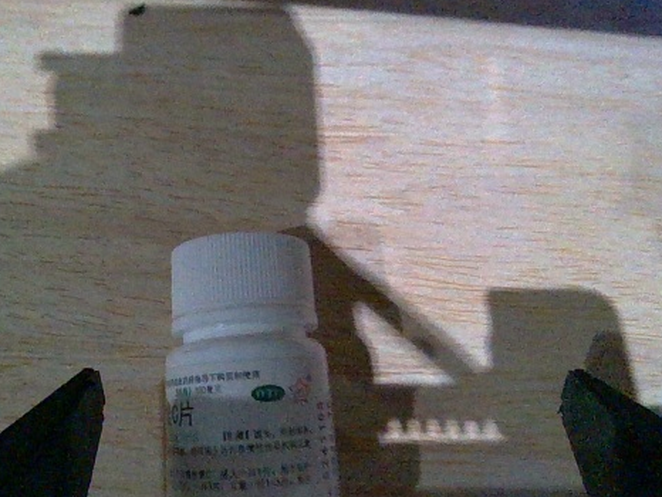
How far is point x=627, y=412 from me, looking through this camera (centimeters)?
about 9.1 cm
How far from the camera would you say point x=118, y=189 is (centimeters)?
about 12.6 cm
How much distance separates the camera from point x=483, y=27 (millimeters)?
about 148 mm
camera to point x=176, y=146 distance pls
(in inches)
about 5.1 in
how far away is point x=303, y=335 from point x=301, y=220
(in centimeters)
about 3.6 cm
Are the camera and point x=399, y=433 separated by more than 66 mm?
yes
